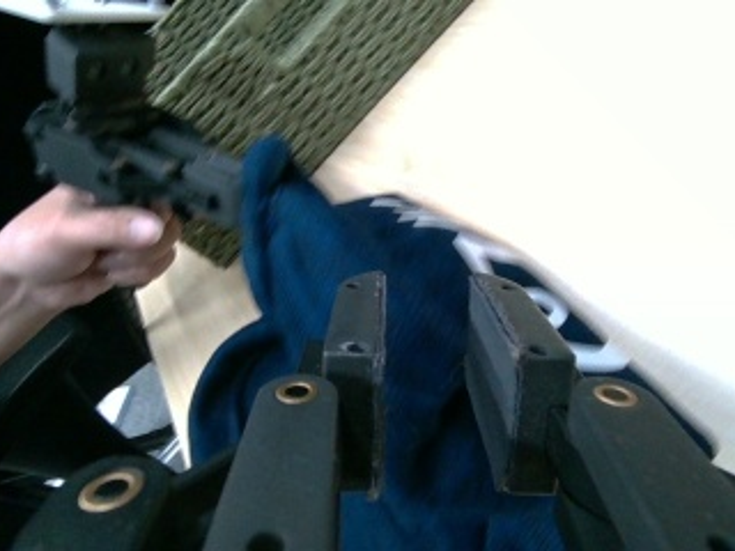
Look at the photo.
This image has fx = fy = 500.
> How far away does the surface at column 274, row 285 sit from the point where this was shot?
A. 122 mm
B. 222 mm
B. 222 mm
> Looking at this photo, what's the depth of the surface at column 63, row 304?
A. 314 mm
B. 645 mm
A. 314 mm
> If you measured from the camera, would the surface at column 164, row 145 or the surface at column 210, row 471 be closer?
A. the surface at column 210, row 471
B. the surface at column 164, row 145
A. the surface at column 210, row 471
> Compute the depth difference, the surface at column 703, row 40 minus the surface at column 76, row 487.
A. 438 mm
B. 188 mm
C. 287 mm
B. 188 mm
